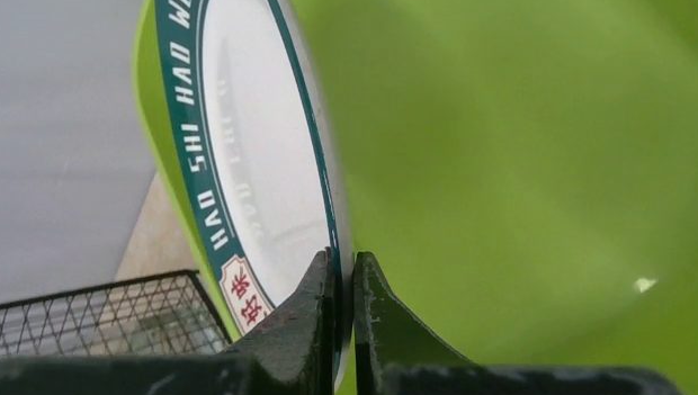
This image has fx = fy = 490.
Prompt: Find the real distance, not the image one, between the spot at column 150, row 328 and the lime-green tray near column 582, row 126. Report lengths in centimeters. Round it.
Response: 31

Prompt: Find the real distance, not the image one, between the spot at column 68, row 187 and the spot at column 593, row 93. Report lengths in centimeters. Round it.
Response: 45

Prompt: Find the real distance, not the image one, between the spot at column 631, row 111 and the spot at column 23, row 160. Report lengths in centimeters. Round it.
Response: 45

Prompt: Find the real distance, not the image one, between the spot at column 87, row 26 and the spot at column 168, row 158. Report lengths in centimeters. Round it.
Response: 13

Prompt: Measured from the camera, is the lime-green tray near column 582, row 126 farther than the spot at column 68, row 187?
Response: no

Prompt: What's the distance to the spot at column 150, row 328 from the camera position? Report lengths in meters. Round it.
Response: 0.35

